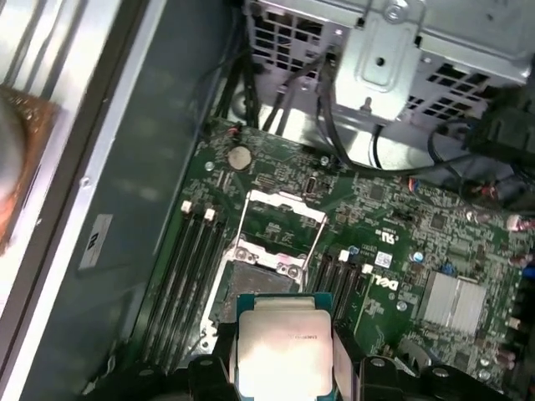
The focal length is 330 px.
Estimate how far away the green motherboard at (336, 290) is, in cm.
28.1
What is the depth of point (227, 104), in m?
0.31
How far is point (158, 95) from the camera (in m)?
0.20
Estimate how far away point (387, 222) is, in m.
0.29
